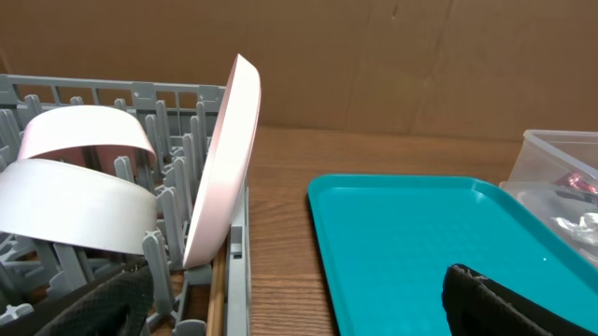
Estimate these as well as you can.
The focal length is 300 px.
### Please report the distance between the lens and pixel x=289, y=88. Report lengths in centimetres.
Maybe 57.7 centimetres.

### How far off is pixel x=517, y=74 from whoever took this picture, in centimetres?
Depth: 59.9 centimetres.

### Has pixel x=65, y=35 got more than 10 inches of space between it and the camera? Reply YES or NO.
YES

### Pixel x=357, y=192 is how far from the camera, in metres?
I'd say 0.435 metres.

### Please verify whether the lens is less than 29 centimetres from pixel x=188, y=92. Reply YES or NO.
NO

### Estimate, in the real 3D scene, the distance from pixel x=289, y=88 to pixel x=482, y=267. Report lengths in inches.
Close to 16.6 inches.

